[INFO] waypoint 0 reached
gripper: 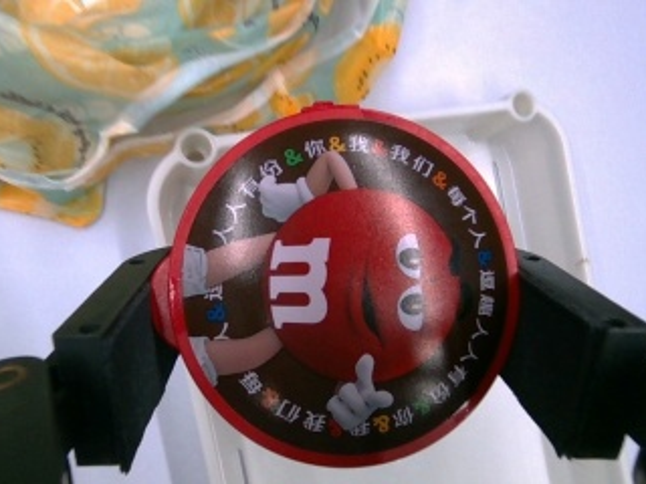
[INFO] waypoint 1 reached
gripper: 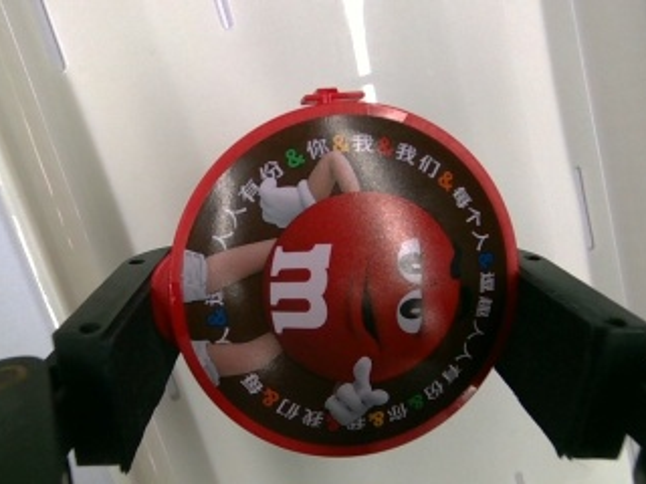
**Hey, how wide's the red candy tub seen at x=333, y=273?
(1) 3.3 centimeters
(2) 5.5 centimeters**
(2)

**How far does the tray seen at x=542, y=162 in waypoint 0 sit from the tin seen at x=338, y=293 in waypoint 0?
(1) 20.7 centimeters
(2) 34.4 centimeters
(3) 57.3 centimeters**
(1)

